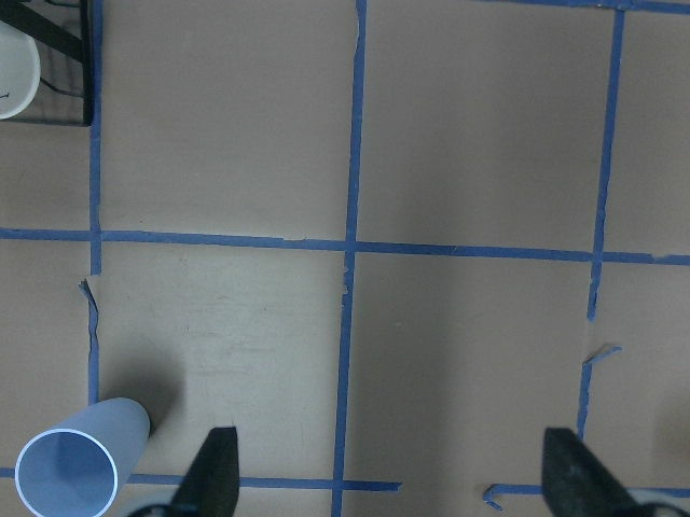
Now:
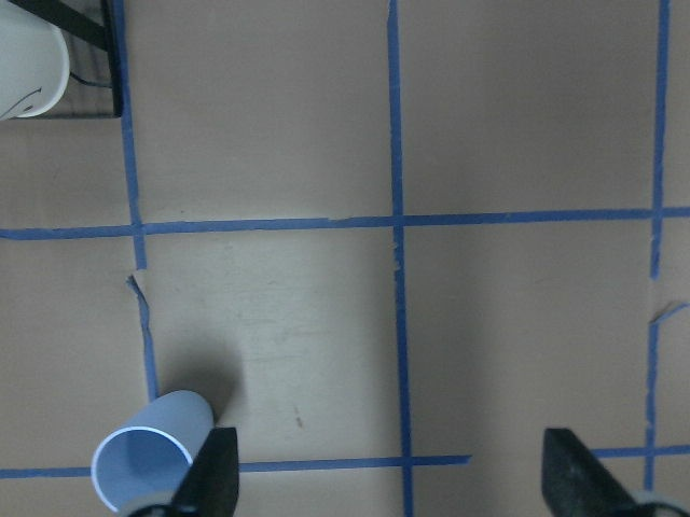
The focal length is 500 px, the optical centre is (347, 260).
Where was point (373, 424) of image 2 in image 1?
[311, 446]
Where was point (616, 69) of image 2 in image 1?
[562, 121]
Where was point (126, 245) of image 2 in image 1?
[83, 249]
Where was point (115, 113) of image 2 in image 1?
[85, 122]
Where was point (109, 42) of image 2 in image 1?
[85, 54]
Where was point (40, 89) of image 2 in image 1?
[8, 95]
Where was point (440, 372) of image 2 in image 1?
[380, 397]
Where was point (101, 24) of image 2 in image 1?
[79, 37]
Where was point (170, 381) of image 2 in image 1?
[111, 388]
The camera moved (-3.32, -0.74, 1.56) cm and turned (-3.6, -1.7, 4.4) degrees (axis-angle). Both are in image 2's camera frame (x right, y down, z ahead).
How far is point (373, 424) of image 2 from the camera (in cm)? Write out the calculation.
Same point in image 1: (311, 446)
Lens distortion: small
With the camera's turn undone = (311, 446) rotated by (3.6, 1.7, -4.4) degrees = (339, 412)
Parallax in x = 339 − 373 = -34 px
Pixels from centre = 339 − 347 = -8 px
Depth = (focal length × move right − pixels from centre × move ahead) ÷ parallax = (500 × (-3.32) − (-8) × 1.56) ÷ (-34) = (-1660 − (-12.48)) ÷ (-34) = -1647.52 ÷ (-34) = 48.5 cm
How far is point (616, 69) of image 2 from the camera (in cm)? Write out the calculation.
Same point in image 1: (562, 121)
Lens distortion: small
With the camera's turn undone = (562, 121) rotated by (3.6, 1.7, -4.4) degrees = (572, 67)
Parallax in x = 572 − 616 = -44 px
Pixels from centre = 572 − 347 = 225 px
Depth = (focal length × move right − pixels from centre × move ahead) ÷ parallax = (500 × (-3.32) − 225 × 1.56) ÷ (-44) = (-1660 − 351) ÷ (-44) = -2011 ÷ (-44) = 45.7 cm
